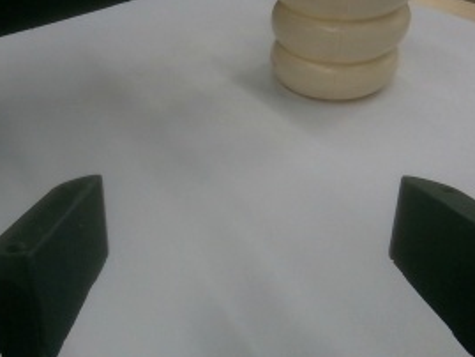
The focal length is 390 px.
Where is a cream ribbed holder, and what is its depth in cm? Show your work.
Pixel: (341, 15)
Edge pixels: (274, 29), (407, 29)
Apparent size = 407 - 274 = 133 px
True size ≈ 9.3 cm
Distance from the camera = focal length × true size / apparent size = 390 × 9.3 / 133 = 27.3 cm
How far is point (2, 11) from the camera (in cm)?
45.9
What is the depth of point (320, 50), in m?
0.273
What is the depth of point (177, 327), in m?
0.183
